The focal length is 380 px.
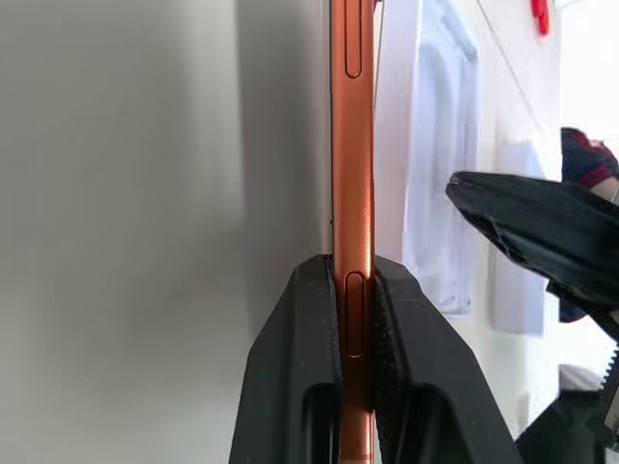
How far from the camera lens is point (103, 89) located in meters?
0.09

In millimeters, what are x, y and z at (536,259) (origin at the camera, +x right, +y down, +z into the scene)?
(77, 9, 129)

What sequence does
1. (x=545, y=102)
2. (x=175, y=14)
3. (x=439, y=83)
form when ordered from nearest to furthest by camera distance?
(x=175, y=14)
(x=439, y=83)
(x=545, y=102)

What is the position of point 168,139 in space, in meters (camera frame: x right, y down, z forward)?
(-0.037, -0.024, 0.099)

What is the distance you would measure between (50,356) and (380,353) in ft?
0.23

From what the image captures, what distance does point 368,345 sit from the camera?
7.9 cm

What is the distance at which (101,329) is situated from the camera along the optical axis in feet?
0.28

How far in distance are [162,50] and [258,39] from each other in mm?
37

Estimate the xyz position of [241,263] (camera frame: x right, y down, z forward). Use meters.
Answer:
(-0.021, 0.009, 0.116)

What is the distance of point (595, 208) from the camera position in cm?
12.5

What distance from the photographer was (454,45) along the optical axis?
9.29 inches

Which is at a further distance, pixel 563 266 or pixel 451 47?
pixel 451 47

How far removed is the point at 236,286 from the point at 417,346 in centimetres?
6.5

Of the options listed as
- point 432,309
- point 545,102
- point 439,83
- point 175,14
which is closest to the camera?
point 432,309

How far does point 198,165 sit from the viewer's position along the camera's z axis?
106 mm

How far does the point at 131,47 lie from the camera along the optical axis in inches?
3.59

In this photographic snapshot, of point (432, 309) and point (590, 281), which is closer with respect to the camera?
point (432, 309)

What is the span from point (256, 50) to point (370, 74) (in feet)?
0.19

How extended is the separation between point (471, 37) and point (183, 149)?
0.672ft

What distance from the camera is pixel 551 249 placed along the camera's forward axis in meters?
0.13

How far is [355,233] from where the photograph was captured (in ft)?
0.26

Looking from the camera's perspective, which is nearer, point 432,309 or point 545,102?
point 432,309
